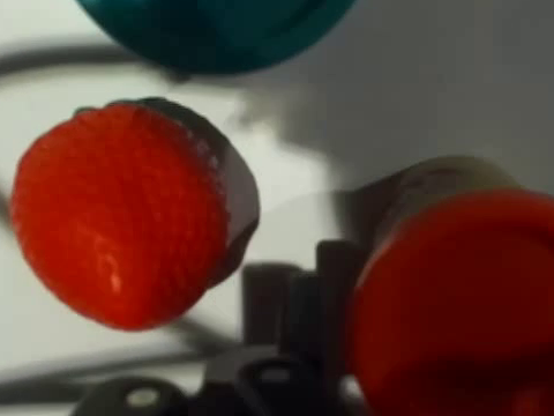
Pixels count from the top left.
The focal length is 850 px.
[request] Depth reading at the spot at pixel (338, 168), in m? Format: JSON
[reply] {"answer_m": 0.197}
[request] How far from the camera would you say the spot at pixel (72, 201) is, in m? Format: JSON
[reply] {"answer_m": 0.158}
[request] What's the depth to the spot at pixel (503, 387), in m? Format: JSON
[reply] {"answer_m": 0.142}
[request] How far would I have to move to get from the spot at pixel (338, 168) to the spot at pixel (223, 336) in a straight line, in m? Format: JSON
[reply] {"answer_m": 0.052}
[request] How far off is the spot at pixel (270, 78) from the spot at pixel (322, 401), in m? Format: JSON
[reply] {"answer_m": 0.093}
[request] Is the spot at pixel (38, 374) less than 0.49 m from the camera? Format: JSON
[reply] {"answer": true}
[request] Q: distance between the spot at pixel (72, 201) and the spot at pixel (503, 387), in m? Format: JSON
[reply] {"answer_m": 0.084}
[request] Of the two, the spot at pixel (270, 78) and the spot at pixel (322, 401), which is closest to the camera? Format: JSON
[reply] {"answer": "spot at pixel (322, 401)"}
